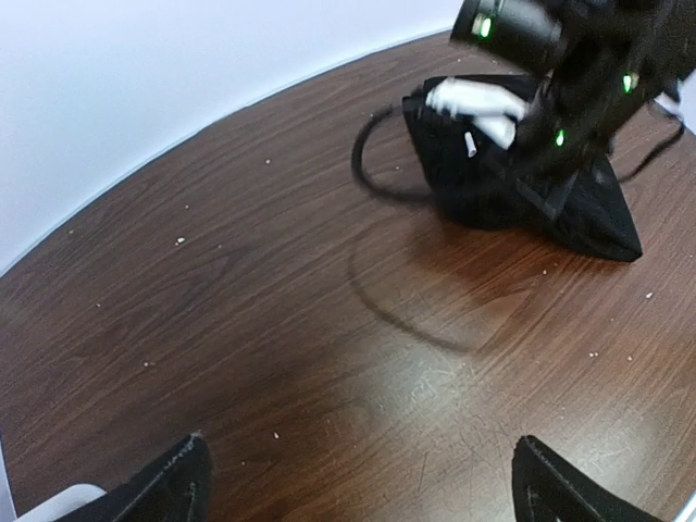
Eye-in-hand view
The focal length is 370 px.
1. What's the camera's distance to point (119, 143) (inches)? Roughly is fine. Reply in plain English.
From the lens, point (119, 143) is about 17 in away.
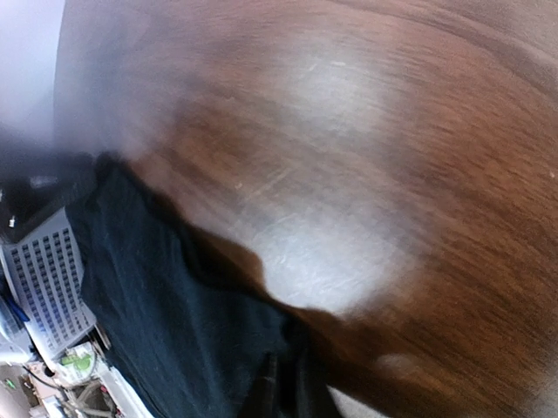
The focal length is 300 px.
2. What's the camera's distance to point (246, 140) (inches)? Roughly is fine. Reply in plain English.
From the lens, point (246, 140) is about 4 in away.
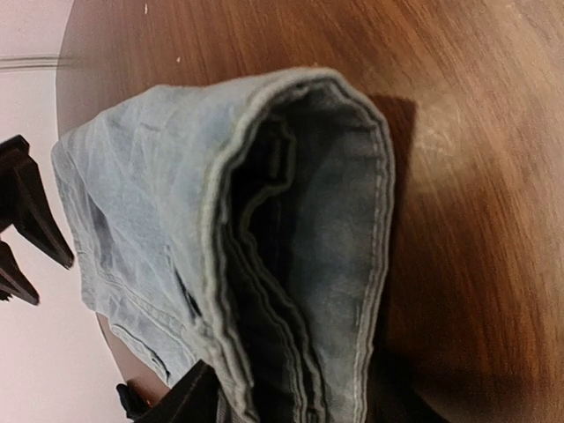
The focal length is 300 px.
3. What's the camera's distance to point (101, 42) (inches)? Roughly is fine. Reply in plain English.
From the lens, point (101, 42) is about 9 in away.
